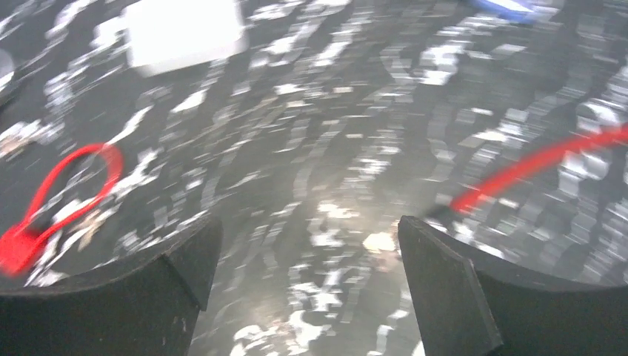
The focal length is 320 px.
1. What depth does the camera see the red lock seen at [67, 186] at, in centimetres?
From the viewpoint of this photo, the red lock seen at [67, 186] is 32.0 centimetres away.
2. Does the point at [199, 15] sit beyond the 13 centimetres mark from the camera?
Yes
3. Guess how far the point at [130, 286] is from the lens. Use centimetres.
Relative to the camera, the point at [130, 286] sits at a depth of 7.5 centimetres.
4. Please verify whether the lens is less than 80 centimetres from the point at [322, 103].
Yes
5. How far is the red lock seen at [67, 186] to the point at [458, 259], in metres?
The point at [458, 259] lies at a distance from the red lock seen at [67, 186] of about 0.370 metres.
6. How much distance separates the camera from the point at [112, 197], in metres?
The point at [112, 197] appears at a camera distance of 0.316 metres.
